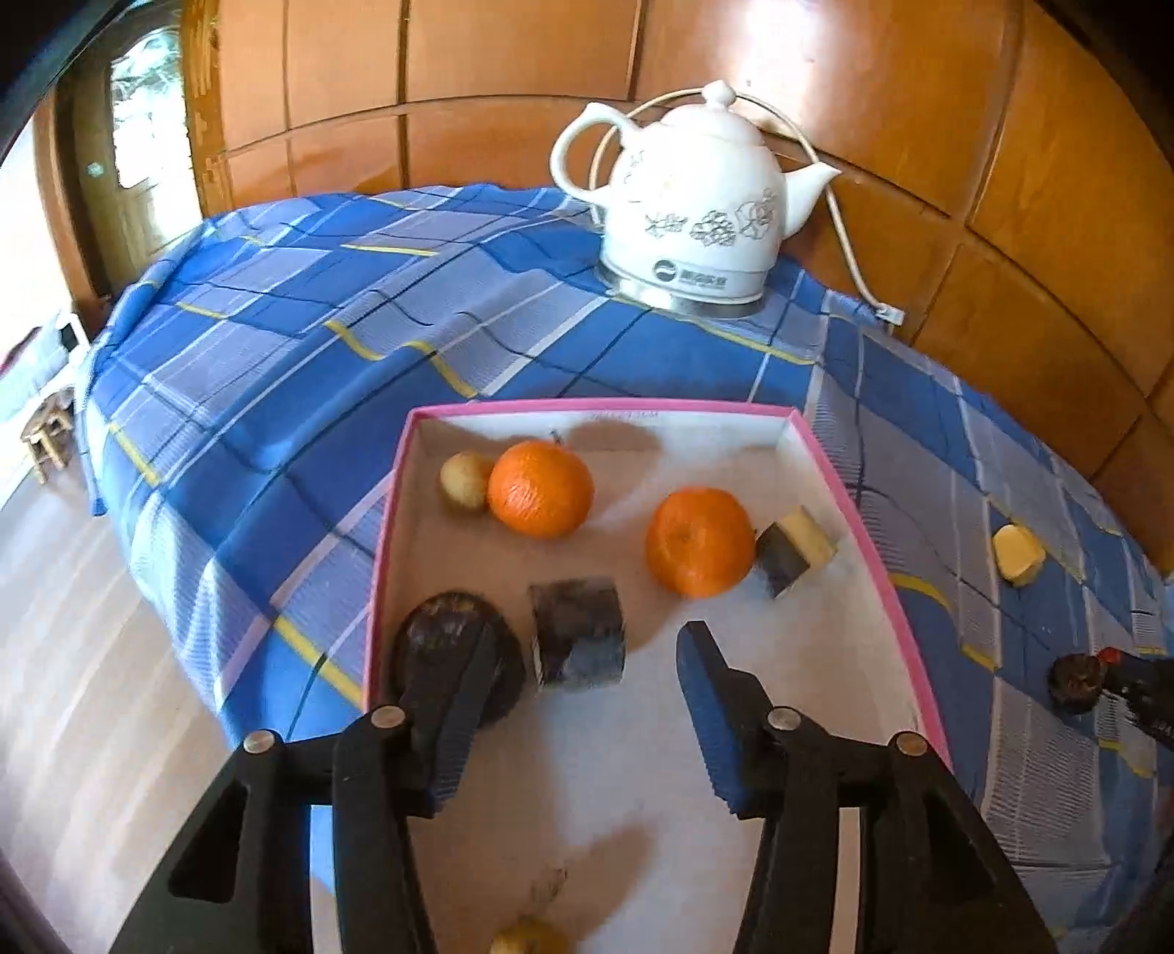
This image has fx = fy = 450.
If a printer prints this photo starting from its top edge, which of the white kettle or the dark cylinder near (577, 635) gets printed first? the white kettle
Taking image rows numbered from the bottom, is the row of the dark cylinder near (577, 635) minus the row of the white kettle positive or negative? negative
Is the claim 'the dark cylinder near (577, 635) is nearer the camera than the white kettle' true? yes
